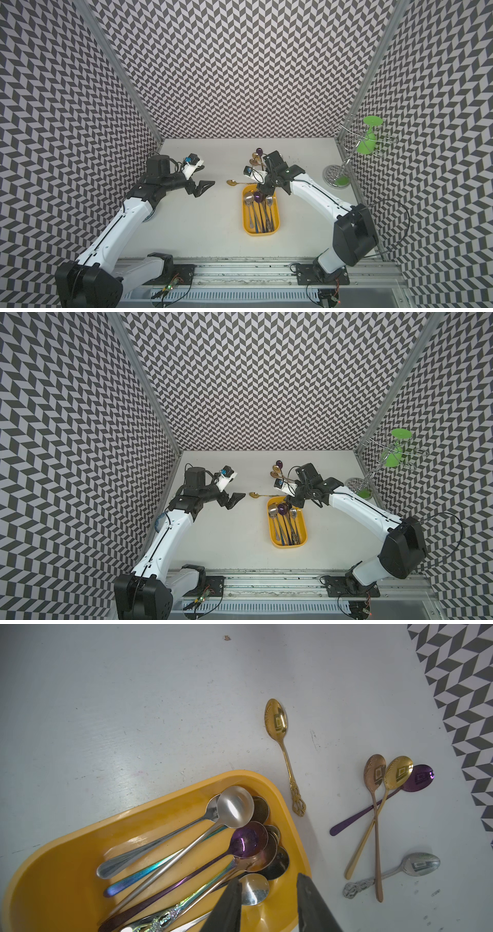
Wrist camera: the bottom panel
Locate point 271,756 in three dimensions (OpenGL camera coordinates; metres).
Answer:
(0.028, 0.039, -0.271)

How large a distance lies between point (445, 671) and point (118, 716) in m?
0.58

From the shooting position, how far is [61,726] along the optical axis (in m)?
0.22

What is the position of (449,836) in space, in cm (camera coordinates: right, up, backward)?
(36.9, -9.3, -32.6)

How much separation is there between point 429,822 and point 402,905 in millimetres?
151

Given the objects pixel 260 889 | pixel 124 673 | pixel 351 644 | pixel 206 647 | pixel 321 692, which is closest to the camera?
pixel 260 889

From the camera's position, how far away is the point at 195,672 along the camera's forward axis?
0.27 metres

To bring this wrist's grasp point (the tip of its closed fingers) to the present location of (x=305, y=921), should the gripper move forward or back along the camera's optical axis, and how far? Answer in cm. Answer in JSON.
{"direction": "back", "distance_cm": 2.4}

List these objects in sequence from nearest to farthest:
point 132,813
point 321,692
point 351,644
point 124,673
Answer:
point 132,813, point 124,673, point 321,692, point 351,644

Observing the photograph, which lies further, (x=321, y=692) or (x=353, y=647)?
(x=353, y=647)

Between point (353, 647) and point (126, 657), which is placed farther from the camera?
point (353, 647)

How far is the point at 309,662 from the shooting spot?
1.032ft

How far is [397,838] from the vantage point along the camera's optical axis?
30.1 centimetres

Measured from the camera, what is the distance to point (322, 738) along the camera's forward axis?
11.68 inches

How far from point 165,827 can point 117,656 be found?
23.7 centimetres

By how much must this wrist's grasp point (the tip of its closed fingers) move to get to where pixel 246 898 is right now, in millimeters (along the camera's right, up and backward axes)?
(-14, -81, -118)

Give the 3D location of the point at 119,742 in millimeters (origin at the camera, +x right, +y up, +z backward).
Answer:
(-180, 51, -230)

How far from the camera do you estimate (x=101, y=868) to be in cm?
20.3

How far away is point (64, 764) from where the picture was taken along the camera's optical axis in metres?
0.21

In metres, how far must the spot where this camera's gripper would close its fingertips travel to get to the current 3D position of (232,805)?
0.11

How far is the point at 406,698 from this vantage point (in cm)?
35.7

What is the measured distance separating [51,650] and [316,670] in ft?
1.29

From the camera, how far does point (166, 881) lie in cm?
21.6

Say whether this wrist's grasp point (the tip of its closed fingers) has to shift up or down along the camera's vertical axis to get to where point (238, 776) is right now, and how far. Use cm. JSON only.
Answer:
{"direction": "up", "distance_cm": 5.9}

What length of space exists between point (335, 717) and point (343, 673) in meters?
0.09

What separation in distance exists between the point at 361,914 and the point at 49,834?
430mm

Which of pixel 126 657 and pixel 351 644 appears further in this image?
pixel 351 644
